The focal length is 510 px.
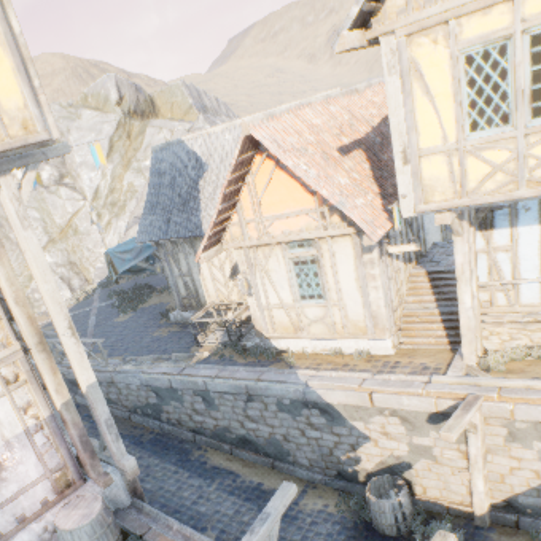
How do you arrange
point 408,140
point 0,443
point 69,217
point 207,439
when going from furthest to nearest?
point 69,217 → point 207,439 → point 408,140 → point 0,443

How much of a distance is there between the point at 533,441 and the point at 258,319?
7706mm

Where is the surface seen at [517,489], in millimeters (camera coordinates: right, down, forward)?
(5309, 4796, 11110)

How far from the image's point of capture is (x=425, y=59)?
9421mm

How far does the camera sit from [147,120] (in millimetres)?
44765

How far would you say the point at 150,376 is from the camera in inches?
614

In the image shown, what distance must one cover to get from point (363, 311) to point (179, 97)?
37631 millimetres

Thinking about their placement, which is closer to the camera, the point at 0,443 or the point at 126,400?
the point at 0,443

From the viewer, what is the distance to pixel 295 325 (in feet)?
48.6

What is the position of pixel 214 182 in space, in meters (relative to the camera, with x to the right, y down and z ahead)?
(-2.08, -2.92, 18.39)

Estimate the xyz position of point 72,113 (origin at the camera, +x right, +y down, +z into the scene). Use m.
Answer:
(-16.08, -12.23, 41.94)

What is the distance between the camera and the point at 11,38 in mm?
7888

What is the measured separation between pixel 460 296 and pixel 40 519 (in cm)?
959

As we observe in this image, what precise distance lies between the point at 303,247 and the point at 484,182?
17.1 feet

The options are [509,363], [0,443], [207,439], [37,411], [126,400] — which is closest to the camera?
[0,443]

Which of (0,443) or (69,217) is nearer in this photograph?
(0,443)

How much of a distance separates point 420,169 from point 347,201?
228cm

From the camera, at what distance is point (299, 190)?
13162 mm

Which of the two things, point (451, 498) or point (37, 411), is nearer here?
point (37, 411)

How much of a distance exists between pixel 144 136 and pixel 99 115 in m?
3.85

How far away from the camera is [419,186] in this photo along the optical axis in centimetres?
1004

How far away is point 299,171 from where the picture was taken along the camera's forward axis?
12.0 metres

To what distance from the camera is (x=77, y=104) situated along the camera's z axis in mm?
43742
